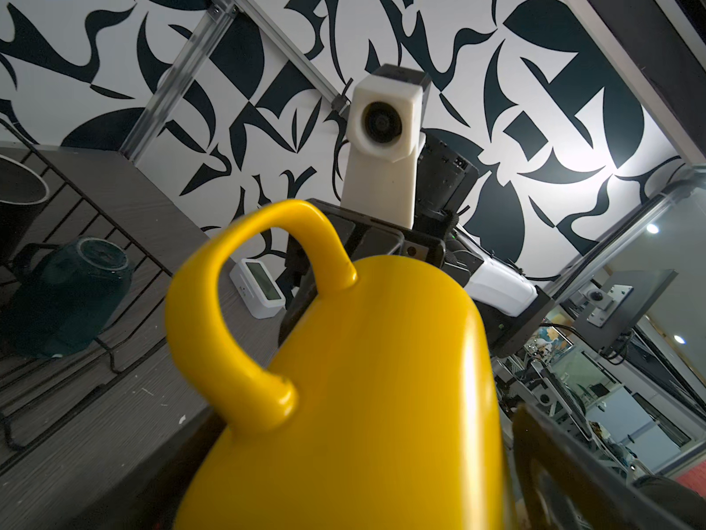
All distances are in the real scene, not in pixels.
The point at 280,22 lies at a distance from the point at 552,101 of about 660 mm.
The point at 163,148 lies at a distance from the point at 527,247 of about 979 mm.
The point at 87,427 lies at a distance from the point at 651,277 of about 1004 mm.
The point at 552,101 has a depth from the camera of 656 mm.
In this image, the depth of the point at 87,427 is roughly 345 mm.
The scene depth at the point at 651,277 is 624 mm.
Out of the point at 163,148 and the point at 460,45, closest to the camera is the point at 460,45.
